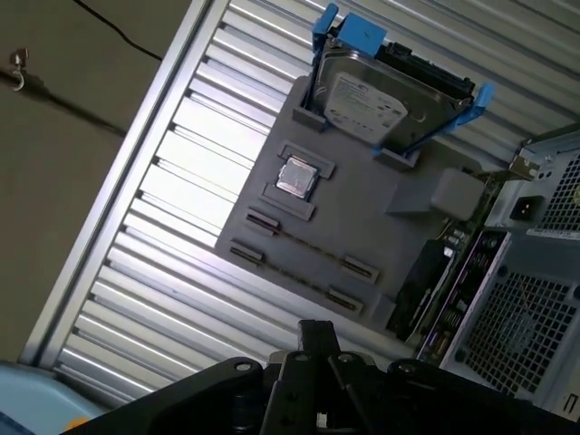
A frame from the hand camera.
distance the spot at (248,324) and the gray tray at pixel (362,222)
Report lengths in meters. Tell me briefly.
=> I get 0.160 m.
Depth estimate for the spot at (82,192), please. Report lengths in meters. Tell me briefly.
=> Approximately 1.116 m.
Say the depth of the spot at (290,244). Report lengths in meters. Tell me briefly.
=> About 0.369 m.
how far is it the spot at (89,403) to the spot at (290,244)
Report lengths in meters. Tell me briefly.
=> Approximately 0.249 m.
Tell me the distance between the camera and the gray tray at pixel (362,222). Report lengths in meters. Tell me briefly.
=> About 0.370 m.
